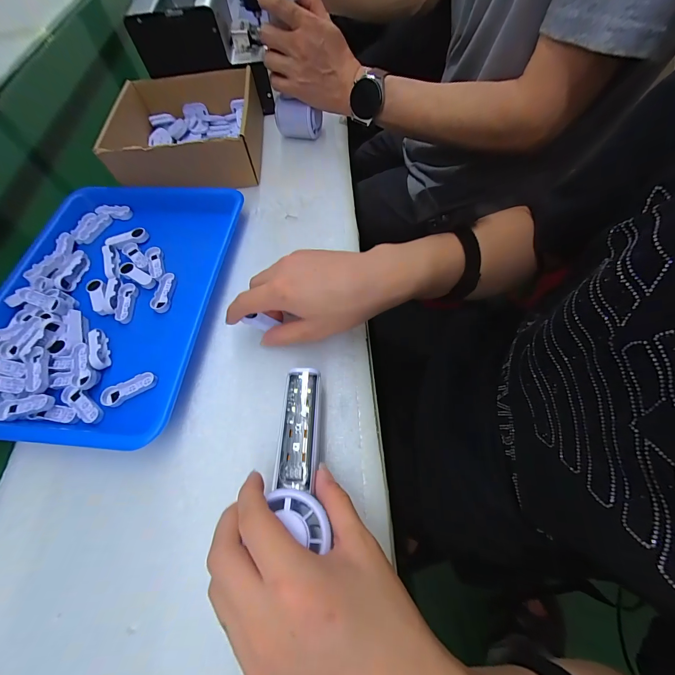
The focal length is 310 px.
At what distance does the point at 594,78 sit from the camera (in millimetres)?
296

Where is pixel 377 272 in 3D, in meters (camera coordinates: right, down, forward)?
(0.034, -0.055, 0.261)

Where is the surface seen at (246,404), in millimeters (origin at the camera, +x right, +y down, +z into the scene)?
(-88, 64, 295)

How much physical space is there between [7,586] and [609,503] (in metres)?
0.47

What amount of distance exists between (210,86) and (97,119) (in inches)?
29.91

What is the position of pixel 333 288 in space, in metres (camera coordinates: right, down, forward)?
(-0.004, -0.042, 0.257)

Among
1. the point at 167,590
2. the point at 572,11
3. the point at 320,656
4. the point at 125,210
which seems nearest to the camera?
the point at 320,656

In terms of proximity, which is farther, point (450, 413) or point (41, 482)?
point (450, 413)

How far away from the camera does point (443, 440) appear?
0.37 metres

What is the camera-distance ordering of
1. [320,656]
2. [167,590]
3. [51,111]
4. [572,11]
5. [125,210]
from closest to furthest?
[320,656] → [167,590] → [572,11] → [125,210] → [51,111]

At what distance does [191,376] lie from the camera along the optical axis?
0.32 meters

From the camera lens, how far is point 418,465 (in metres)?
0.36

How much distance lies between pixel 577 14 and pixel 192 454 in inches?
20.19

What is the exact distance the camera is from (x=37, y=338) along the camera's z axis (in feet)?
1.03

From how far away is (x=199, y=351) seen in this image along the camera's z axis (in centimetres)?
33.1

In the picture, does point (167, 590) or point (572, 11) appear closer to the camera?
point (167, 590)

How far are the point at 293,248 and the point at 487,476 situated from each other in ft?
1.14

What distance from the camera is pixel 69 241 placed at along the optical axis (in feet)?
1.31

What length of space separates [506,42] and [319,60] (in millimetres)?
218

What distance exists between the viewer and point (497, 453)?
339mm

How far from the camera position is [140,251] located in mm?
389

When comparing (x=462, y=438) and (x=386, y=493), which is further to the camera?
(x=462, y=438)

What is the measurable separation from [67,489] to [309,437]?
0.740ft
